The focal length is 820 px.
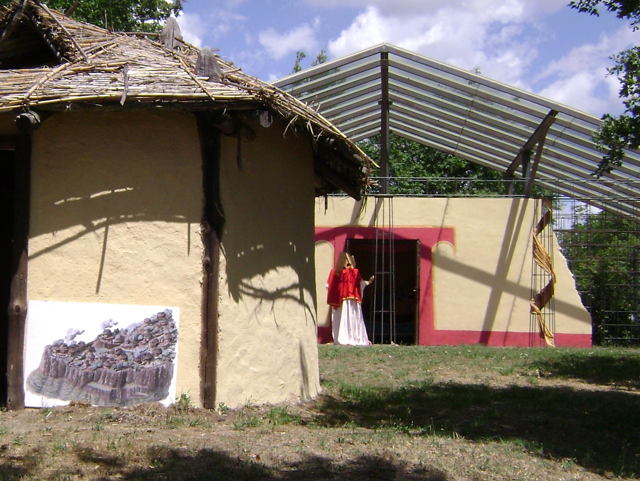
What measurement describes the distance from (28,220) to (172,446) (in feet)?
8.88

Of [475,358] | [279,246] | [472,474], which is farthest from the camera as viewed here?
[475,358]

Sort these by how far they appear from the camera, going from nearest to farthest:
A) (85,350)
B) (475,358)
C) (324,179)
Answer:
(85,350), (324,179), (475,358)

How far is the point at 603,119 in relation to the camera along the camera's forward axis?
42.6 feet

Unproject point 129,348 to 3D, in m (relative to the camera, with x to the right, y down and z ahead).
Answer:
(-1.78, 1.01, 7.59)

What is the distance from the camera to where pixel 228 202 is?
317 inches

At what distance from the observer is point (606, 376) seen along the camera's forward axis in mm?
11478

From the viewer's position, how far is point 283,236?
897 centimetres

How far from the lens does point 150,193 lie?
7738mm

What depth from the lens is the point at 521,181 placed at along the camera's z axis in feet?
57.7

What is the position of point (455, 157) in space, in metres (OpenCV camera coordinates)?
(4.33, -2.64, 26.40)

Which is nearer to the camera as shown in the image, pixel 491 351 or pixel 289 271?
pixel 289 271

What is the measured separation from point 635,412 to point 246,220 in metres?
4.52

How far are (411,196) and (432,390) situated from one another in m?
7.75

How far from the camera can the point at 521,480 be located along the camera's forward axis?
611cm

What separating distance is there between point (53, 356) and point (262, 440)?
2185 mm

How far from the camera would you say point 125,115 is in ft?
25.3

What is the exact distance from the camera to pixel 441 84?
53.0 ft

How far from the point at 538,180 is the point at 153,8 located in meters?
10.4

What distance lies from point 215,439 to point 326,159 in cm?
421

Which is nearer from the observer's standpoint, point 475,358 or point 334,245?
point 475,358

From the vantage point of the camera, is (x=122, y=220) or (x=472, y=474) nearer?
(x=472, y=474)

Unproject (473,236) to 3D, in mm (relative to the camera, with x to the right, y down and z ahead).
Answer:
(3201, -74, 17168)
